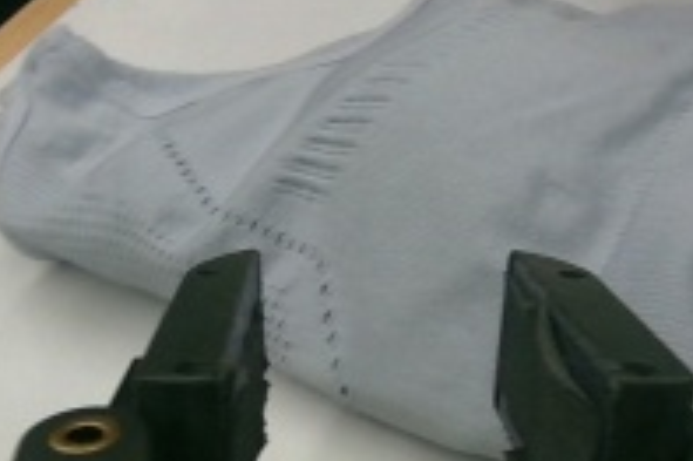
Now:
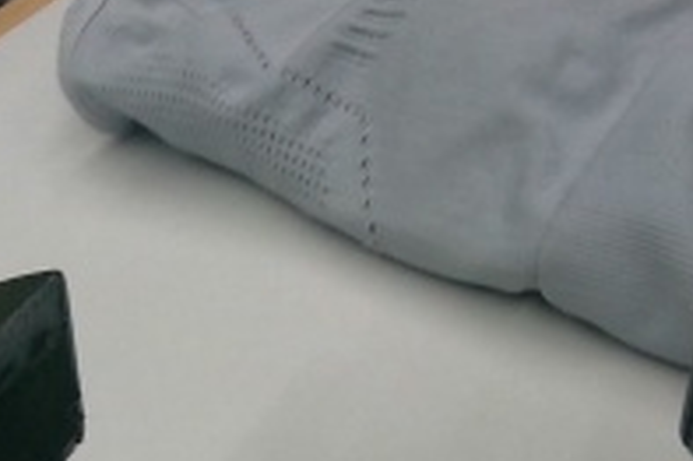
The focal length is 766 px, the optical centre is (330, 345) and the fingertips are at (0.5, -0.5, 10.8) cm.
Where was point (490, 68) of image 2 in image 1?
[457, 212]
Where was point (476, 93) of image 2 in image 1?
[445, 241]
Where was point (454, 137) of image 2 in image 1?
[425, 292]
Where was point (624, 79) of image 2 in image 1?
[609, 209]
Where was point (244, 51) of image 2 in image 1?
[181, 186]
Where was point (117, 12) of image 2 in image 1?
[41, 127]
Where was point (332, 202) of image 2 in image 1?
[296, 358]
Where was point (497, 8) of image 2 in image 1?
[458, 137]
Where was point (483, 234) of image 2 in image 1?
[469, 405]
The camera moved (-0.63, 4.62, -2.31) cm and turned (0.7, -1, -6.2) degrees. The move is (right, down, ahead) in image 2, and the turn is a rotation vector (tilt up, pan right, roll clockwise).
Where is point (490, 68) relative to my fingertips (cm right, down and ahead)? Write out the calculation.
Same point in image 1: (457, 212)
Lens distortion: small
Without the rotation = (457, 212) rotated by (-0.7, 1, 6.2) degrees = (484, 236)
Disparity in y = 236 - 68 = 168 px
Pixels from centre = 236 - 345 = -109 px
Depth = (focal length * move down - pixels from centre * move ahead) / disparity = (766 * 4.62 - (-109) * (-2.31)) / 168 = (3538.92 - 251.79) / 168 = 3287.13 / 168 = 19.6 cm
Right of the camera = (x - centre x) * depth / focal length = (490 - 330) * 19.6 / 766 = 4.1 cm
Down from the camera = (y - centre y) * depth / focal length = (68 - 345) * 19.6 / 766 = -7.1 cm
From the fingertips = (right, down, depth) - fingertips = (4.1, -7.1, 19.6) - (0.5, -0.5, 10.8) = (3.6, -6.6, 8.8) cm
Would the fingertips close on that exact spot? no
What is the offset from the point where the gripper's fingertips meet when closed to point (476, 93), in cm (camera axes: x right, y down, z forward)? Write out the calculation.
Same point in image 1: (445, 241)
Lens distortion: small
Without the rotation = (445, 241) rotated by (-0.7, 1, 6.2) degrees = (469, 264)
Disparity in y = 264 - 93 = 171 px
Pixels from centre = 264 - 345 = -81 px
Depth = (focal length * move down - pixels from centre * move ahead) / disparity = (766 * 4.62 - (-81) * (-2.31)) / 171 = (3538.92 - 187.11) / 171 = 3351.81 / 171 = 19.6 cm
Right of the camera = (x - centre x) * depth / focal length = (476 - 330) * 19.6 / 766 = 3.7 cm
Down from the camera = (y - centre y) * depth / focal length = (93 - 345) * 19.6 / 766 = -6.4 cm
From the fingertips = (right, down, depth) - fingertips = (3.7, -6.4, 19.6) - (0.5, -0.5, 10.8) = (3.2, -5.9, 8.8) cm
Would the fingertips close on that exact spot? no
